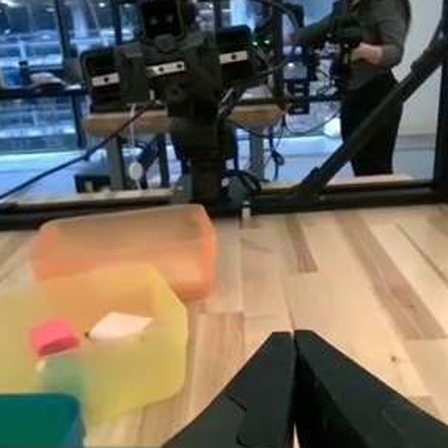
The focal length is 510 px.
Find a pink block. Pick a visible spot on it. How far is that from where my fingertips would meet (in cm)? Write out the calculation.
Where the fingertips would meet: pixel (297, 354), depth ≈ 11.0 cm
Pink block: pixel (52, 337), depth ≈ 41.7 cm
Ahead = object depth − fingertip depth = 41.7 − 11.0 = 30.7 cm
Right of the fingertips ≈ -17.2 cm
Down from the fingertips ≈ 3.9 cm
Straight-line distance = √(ahead² + right² + down²) = √(30.7² + (-17.2)² + 3.9²) = 35.4 cm
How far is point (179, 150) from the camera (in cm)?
74.0
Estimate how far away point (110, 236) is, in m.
0.61
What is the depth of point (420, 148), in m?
3.29
